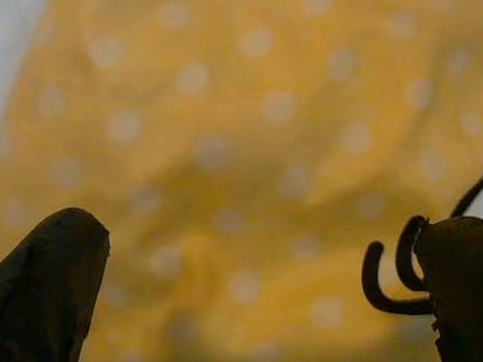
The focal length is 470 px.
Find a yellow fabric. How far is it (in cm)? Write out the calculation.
Pixel: (251, 149)
Endpoints: (15, 83), (449, 212)
Span in the image = sqrt((449 - 15)^2 + (212 - 83)^2) = 453 px
True span: about 16.9 cm
Depth = focal length * true span / span in the image = 470 * 16.9 / 453 = 17.5 cm
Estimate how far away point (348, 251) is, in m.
0.175
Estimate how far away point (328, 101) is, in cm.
16.7
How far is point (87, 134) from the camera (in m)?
0.171
